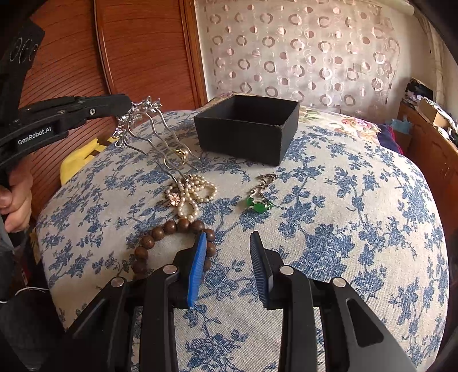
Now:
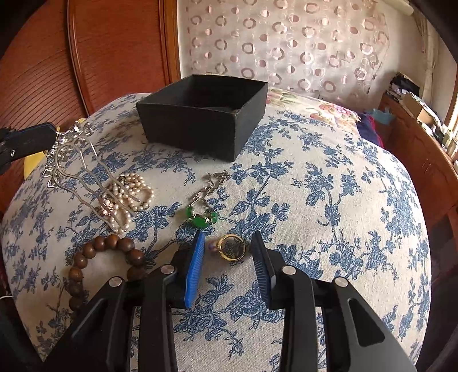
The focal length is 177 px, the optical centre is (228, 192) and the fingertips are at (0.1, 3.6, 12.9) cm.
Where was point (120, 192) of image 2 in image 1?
[186, 187]
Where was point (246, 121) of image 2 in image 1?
[287, 134]
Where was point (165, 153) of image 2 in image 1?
[220, 160]
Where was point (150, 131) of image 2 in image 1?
[205, 141]
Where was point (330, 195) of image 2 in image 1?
[355, 190]
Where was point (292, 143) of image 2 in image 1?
[322, 151]
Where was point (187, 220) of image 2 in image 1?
[247, 208]
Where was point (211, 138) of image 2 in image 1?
[261, 147]
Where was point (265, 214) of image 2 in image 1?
[307, 203]
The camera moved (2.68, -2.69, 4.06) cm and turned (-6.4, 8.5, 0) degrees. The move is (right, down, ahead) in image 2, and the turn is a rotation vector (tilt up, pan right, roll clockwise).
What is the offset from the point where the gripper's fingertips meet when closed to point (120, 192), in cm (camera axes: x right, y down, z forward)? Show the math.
Match in image 1: (186, 187)
Lens distortion: too large to triangulate
Estimated depth ≈ 14.9 cm
Right of the camera ≈ -10.5 cm
Down from the camera ≈ 0.0 cm
Offset = (right, down, depth) - fingertips = (-10.5, 0.0, 14.9) - (0.1, 3.6, 12.9) = (-10.6, -3.6, 2.0) cm
Between the fingers? no
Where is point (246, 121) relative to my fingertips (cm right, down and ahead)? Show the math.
Match in image 1: (287, 134)
Lens distortion: too large to triangulate
Estimated depth ≈ 17.2 cm
Right of the camera ≈ 1.9 cm
Down from the camera ≈ -7.4 cm
Offset = (right, down, depth) - fingertips = (1.9, -7.4, 17.2) - (0.1, 3.6, 12.9) = (1.8, -11.0, 4.3) cm
Between the fingers? no
